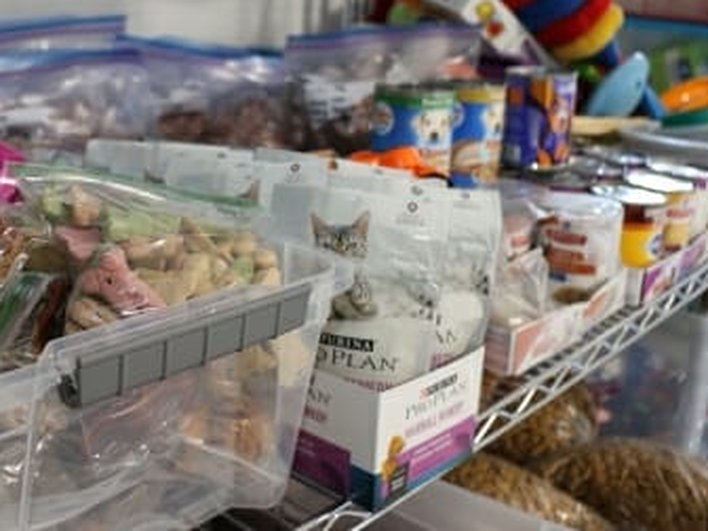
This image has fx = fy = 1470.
Operator: Estimate the distance that separates the bag of dog treats at (218, 93) and the cardboard box at (388, 430). Reply in plain English.
Robot: Roughly 0.59 m in a straight line.
Operator: Which of the zip-top plastic bag at (47, 95) and the cardboard box at (388, 430) is at the front, depth-wise? Reply in plain English.
Robot: Going with the cardboard box.
Operator: If I'm looking through this camera, how far away is the bag of dog treats at (218, 93)? Reply in plain English.
Robot: I'd estimate 1.69 m.
Operator: Guess how far the dry cat food bag at (399, 274) is from the lens. Reply in plain English.
Robot: Looks like 1.25 m.
